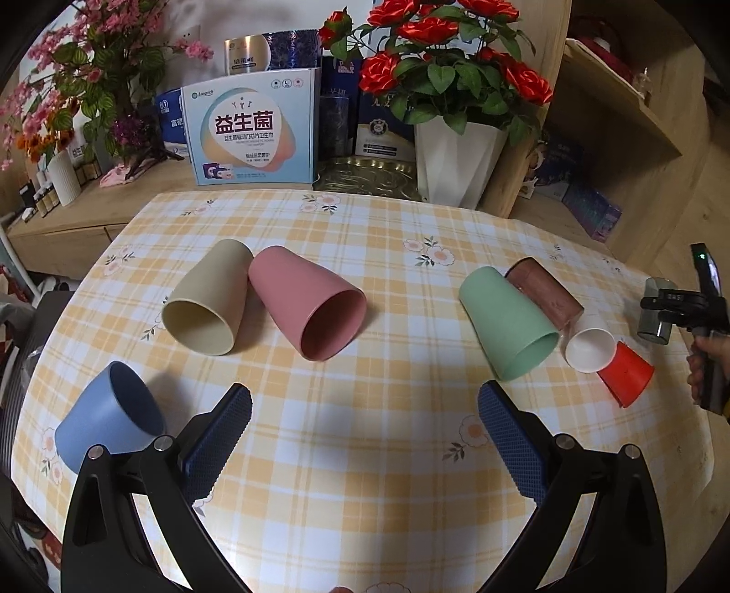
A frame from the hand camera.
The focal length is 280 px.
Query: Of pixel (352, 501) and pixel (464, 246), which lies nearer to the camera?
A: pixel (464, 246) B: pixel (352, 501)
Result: B
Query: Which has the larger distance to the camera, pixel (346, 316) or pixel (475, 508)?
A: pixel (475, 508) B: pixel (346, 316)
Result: B
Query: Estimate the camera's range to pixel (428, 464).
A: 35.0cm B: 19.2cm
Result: B
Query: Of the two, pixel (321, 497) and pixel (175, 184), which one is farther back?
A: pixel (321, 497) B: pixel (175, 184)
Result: B
